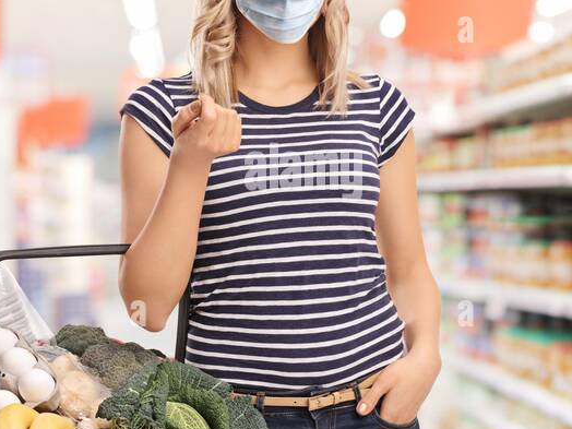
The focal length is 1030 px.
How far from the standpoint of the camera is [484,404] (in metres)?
4.97

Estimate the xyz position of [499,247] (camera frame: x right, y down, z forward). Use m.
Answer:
(0.95, 0.15, 4.56)

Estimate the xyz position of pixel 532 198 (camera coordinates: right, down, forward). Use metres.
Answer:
(1.09, -0.07, 4.55)

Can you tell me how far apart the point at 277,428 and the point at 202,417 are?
0.26 m

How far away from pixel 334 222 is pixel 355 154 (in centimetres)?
9

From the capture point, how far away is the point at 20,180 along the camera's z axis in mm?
10936

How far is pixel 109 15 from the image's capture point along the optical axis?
41.6ft

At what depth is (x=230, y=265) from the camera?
4.26 ft

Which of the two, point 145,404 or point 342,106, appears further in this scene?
point 342,106

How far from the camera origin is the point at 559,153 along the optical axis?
12.8 ft

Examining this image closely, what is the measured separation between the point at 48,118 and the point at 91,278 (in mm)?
3023

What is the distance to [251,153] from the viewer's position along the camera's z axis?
1.29 metres

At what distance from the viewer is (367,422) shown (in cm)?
131

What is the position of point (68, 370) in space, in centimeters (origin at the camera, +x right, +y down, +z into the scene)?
(-23, 17, 111)

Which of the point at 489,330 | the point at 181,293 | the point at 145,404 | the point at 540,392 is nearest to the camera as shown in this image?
the point at 145,404

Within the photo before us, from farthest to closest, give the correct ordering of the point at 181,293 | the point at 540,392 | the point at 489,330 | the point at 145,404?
the point at 489,330 > the point at 540,392 > the point at 181,293 > the point at 145,404

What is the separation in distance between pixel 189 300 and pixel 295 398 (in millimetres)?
199

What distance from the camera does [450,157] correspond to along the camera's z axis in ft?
17.1

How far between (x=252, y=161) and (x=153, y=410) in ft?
1.33

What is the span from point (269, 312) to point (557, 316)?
11.4 ft

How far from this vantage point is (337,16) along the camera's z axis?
139 cm

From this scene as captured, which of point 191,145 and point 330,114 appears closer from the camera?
point 191,145

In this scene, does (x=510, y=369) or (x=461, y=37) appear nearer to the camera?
(x=510, y=369)
